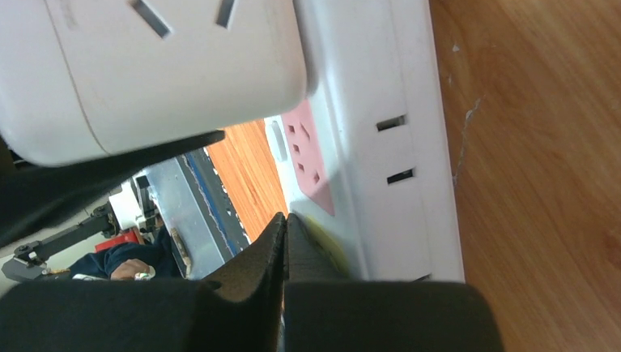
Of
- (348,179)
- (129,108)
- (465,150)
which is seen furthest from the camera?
(465,150)

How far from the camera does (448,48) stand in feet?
0.329

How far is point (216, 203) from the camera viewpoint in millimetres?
371

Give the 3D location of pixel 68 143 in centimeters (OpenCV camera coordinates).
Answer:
(-4.3, -0.6, 6.1)

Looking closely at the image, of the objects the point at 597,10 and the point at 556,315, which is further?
the point at 556,315

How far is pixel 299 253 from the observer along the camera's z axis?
0.097 meters

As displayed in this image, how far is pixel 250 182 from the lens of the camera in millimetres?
267

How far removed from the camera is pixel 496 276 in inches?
4.46

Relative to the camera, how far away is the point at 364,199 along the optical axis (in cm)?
8.3

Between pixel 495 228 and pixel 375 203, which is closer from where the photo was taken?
pixel 375 203

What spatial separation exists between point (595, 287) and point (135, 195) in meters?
1.096

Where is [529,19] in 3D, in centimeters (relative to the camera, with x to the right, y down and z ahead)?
(5.1, -3.6, 8.1)

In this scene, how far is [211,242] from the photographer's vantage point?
442mm

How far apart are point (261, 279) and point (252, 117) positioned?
0.036 m

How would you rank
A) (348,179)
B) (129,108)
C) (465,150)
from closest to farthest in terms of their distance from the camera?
(129,108), (348,179), (465,150)

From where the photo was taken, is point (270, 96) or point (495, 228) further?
point (495, 228)

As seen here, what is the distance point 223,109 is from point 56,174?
4.4 cm

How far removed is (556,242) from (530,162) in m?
0.023

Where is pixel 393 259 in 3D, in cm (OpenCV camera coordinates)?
(2.1, 2.1, 8.9)

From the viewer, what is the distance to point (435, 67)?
80 millimetres

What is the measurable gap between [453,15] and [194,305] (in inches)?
3.84

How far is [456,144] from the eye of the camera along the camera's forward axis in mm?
109
